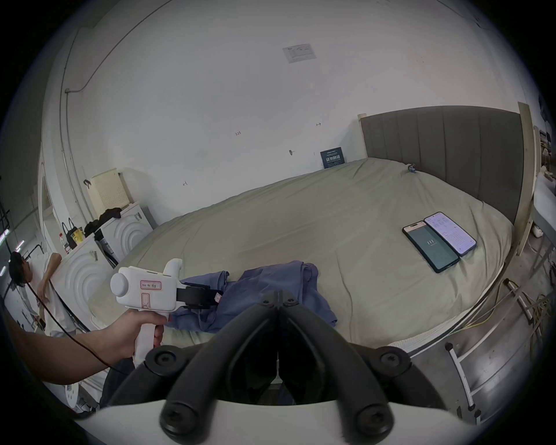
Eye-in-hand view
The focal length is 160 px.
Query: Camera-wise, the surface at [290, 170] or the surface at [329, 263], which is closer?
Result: the surface at [329, 263]
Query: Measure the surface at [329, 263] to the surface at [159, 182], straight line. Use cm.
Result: 168.3 cm
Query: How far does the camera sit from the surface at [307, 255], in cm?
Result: 40.6 cm
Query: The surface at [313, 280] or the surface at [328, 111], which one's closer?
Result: the surface at [313, 280]
